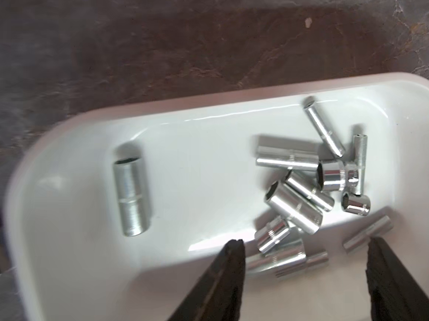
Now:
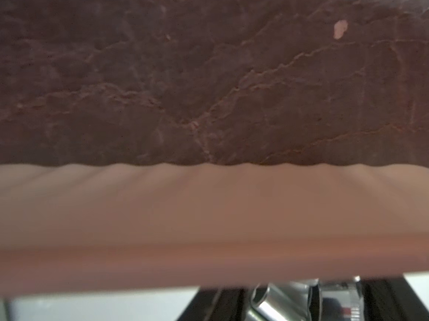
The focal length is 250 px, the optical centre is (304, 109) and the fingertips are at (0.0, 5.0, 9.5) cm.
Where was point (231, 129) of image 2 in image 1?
[259, 83]
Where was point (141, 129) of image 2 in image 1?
[213, 90]
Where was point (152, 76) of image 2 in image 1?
[216, 60]
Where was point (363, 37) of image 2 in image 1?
[320, 25]
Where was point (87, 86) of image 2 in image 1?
[184, 70]
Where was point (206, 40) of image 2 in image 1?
[242, 38]
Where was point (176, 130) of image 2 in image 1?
[231, 88]
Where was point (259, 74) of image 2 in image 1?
[270, 52]
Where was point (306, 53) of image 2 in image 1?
[293, 37]
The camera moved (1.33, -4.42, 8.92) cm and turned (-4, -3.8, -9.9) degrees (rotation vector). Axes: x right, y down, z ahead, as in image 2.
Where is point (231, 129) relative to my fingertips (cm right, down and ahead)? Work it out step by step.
Same point in image 1: (259, 83)
Lens distortion: small
Without the rotation = (259, 83) rotated by (4, 3.8, 9.9) degrees = (282, 60)
Disparity in y = 60 − 129 = -69 px
Pixels from centre = 60 − 109 = -49 px
Depth = (focal length × move down − pixels from centre × move ahead) ÷ disparity = (250 × (-4.42) − (-49) × 8.92) ÷ (-69) = (-1105 − (-437.08)) ÷ (-69) = -667.92 ÷ (-69) = 9.7 cm
Right of the camera = (x − centre x) × depth ÷ focal length = (231 − 304) × 9.7 ÷ 250 = -2.8 cm
Down from the camera = (y − centre y) × depth ÷ focal length = (129 − 109) × 9.7 ÷ 250 = 0.8 cm
From the fingertips = (right, down, depth) − fingertips = (-2.8, 0.8, 9.7) − (0.0, 5.0, 9.5) = (-2.8, -4.2, 0.2) cm
Would closing now pinch that exact spot? no
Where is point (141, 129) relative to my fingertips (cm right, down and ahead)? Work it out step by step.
Same point in image 1: (213, 90)
Lens distortion: small
Without the rotation = (213, 90) rotated by (4, 3.8, 9.9) degrees = (237, 59)
Disparity in x = 237 − 141 = 96 px
Pixels from centre = 237 − 304 = -67 px
Depth = (focal length × move right − pixels from centre × move ahead) ÷ disparity = (250 × 1.33 − (-67) × 8.92) ÷ 96 = (332.5 − (-597.64)) ÷ 96 = 930.14 ÷ 96 = 9.7 cm
Right of the camera = (x − centre x) × depth ÷ focal length = (141 − 304) × 9.7 ÷ 250 = -6.3 cm
Down from the camera = (y − centre y) × depth ÷ focal length = (129 − 109) × 9.7 ÷ 250 = 0.8 cm
From the fingertips = (right, down, depth) − fingertips = (-6.3, 0.8, 9.7) − (0.0, 5.0, 9.5) = (-6.3, -4.2, 0.2) cm
Would closing now pinch that exact spot? no
